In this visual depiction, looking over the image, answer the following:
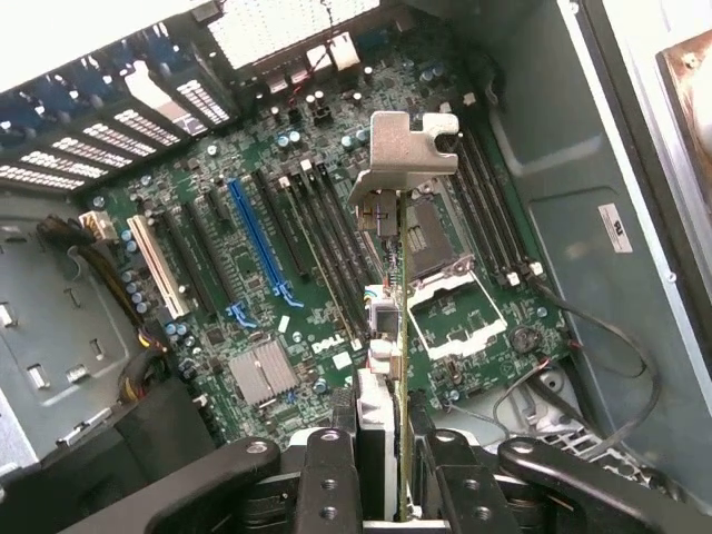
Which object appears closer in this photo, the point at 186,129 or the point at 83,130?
the point at 83,130

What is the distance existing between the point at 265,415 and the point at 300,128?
0.237 metres

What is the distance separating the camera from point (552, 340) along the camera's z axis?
0.369 meters

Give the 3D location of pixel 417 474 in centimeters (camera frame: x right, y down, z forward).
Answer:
(1.6, 5.1, 11.0)

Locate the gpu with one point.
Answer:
[385,324]

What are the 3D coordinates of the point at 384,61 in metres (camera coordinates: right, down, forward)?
(0.023, -0.168, 0.346)

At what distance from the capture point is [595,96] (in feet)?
0.680

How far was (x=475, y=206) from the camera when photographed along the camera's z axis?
355 millimetres

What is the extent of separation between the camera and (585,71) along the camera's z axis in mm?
206

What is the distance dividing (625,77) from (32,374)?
1.119ft

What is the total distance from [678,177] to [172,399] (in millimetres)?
458

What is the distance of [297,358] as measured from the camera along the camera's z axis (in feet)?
1.189

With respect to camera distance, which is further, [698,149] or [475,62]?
[698,149]

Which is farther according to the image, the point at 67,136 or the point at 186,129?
the point at 186,129

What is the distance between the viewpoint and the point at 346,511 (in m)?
0.074

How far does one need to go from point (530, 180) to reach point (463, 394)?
18.2cm

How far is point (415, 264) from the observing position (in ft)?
1.170

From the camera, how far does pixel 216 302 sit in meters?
0.357
